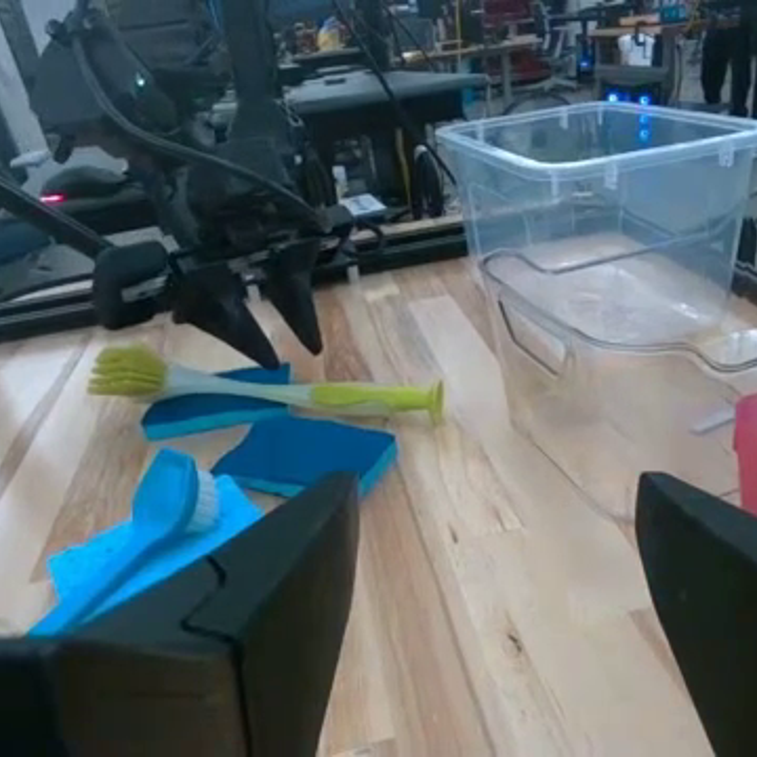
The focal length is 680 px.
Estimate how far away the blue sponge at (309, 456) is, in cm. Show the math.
Physical size ≈ 11.1 cm
Opposite edges: (226, 456), (394, 456)
Apparent size = 394 − 226 = 168 px
Depth = focal length × physical size ÷ apparent size = 680 × 11.1 ÷ 168 = 44.9 cm
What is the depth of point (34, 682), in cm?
3.5
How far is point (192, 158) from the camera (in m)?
0.42
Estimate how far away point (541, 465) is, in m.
0.40
